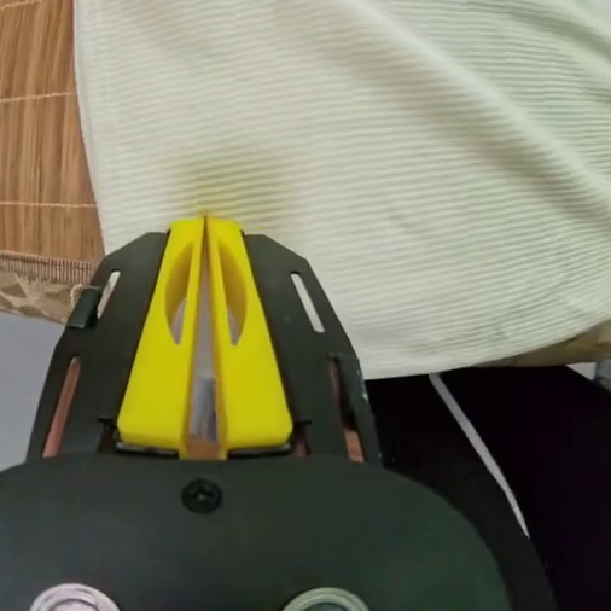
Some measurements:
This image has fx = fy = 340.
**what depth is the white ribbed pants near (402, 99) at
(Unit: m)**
0.145

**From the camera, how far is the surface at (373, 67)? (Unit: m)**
0.137

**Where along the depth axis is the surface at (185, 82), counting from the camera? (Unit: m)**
0.128

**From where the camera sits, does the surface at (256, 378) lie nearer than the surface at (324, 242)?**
yes

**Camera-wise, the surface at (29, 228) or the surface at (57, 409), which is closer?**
surface at (57, 409)

